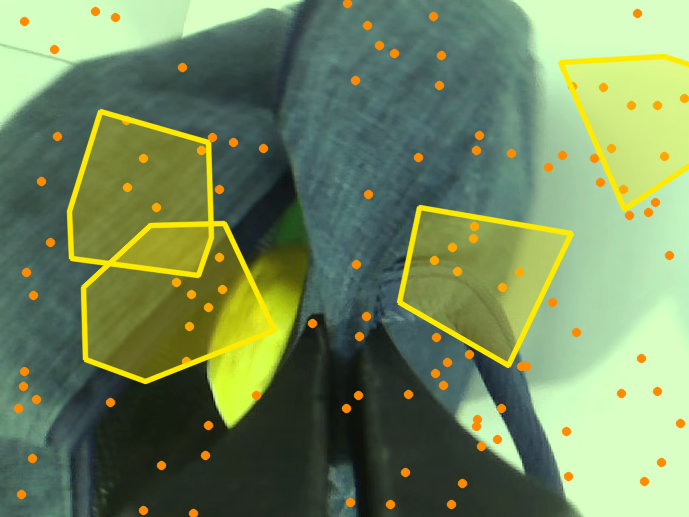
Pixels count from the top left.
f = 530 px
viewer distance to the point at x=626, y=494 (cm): 21.8
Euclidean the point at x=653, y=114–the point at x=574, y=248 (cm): 6.5
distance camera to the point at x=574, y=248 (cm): 24.4
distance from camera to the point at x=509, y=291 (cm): 26.8
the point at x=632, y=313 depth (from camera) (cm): 22.3
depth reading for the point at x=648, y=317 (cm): 21.8
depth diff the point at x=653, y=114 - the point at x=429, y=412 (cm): 14.2
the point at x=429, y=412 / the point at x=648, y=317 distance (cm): 17.8
